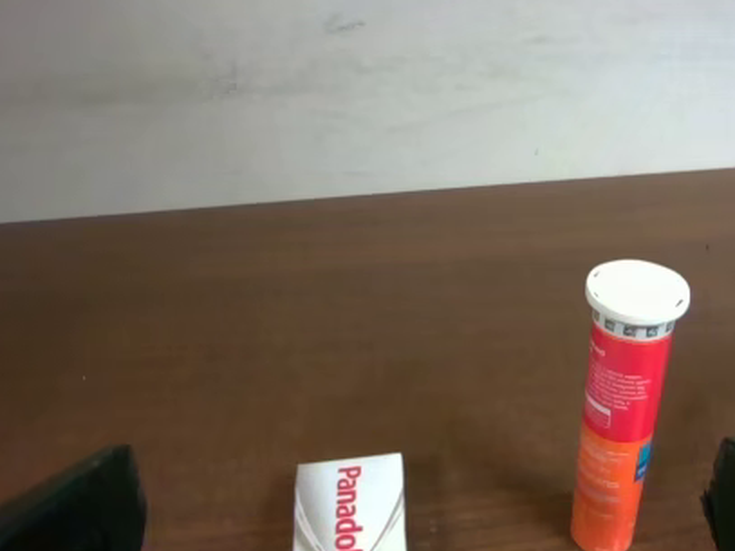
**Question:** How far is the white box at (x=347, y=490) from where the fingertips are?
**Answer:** 0.183 meters

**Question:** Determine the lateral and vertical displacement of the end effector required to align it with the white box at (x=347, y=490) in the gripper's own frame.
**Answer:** left by 0.037 meters, then down by 0.134 meters

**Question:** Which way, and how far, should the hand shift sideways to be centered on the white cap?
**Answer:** right by 0.071 meters

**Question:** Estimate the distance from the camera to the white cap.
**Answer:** 0.200 meters

